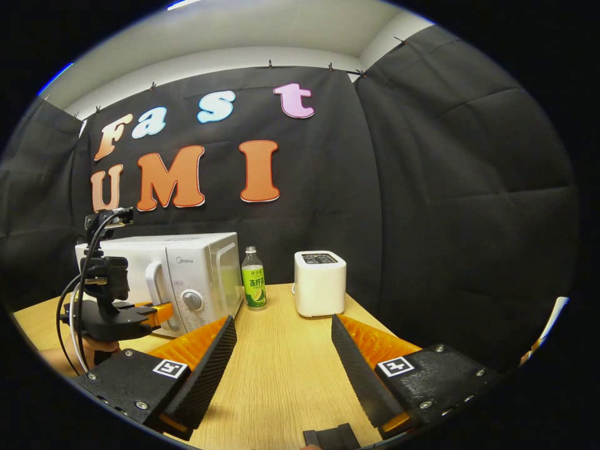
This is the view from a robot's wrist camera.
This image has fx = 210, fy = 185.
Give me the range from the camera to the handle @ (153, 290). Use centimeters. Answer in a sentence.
I'd say 26.8 centimetres.

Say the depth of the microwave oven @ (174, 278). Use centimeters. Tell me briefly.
About 30.9 centimetres from the camera.

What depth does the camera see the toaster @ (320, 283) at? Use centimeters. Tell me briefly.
Roughly 44.8 centimetres from the viewpoint.

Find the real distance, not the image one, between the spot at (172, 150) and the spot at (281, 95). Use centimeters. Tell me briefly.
Just about 59.1 centimetres.

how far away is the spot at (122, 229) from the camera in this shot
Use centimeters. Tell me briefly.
About 66.6 centimetres from the camera.

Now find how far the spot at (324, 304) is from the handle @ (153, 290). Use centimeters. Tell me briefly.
Around 38.4 centimetres, point to point.

